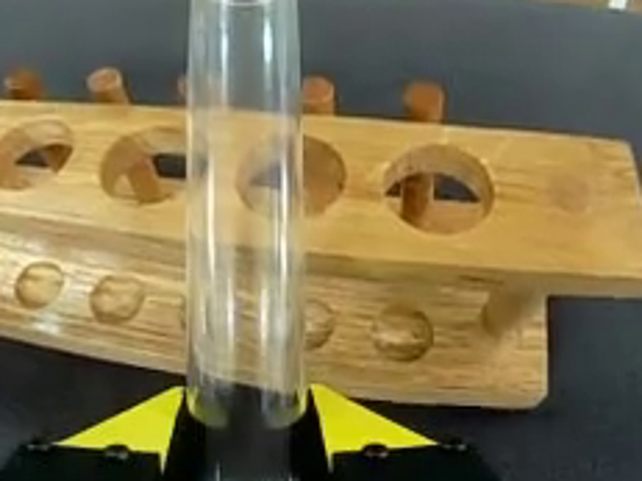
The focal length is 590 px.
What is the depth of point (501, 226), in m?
0.103
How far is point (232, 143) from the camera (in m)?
0.104
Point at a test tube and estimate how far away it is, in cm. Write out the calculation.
Pixel: (243, 137)
Edges: (187, 401), (304, 401)
Span in pixels = 304 − 187 = 117 px
Real span ≈ 2.0 cm
Depth = focal length × real span ÷ span in pixels = 590 × 2.0 ÷ 117 = 10.1 cm
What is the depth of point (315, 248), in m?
0.104
